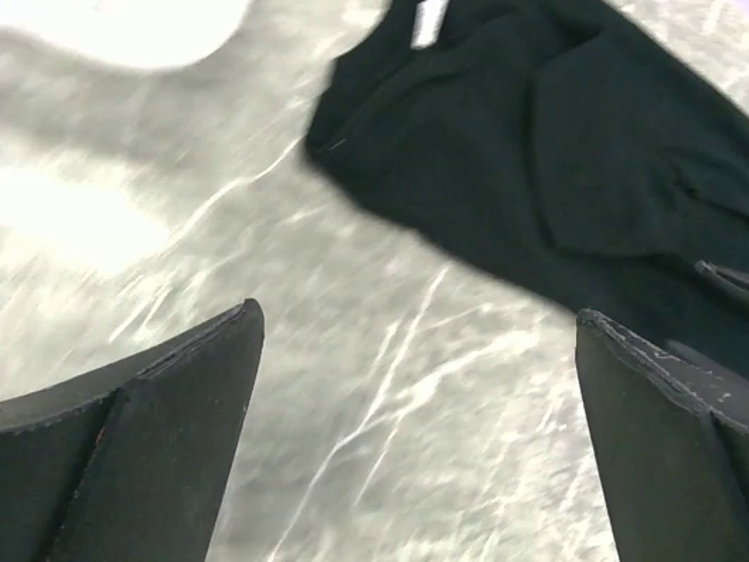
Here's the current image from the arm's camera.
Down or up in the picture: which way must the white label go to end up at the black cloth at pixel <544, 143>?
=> down
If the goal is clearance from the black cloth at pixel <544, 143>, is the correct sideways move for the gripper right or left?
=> left
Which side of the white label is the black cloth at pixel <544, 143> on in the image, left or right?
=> right
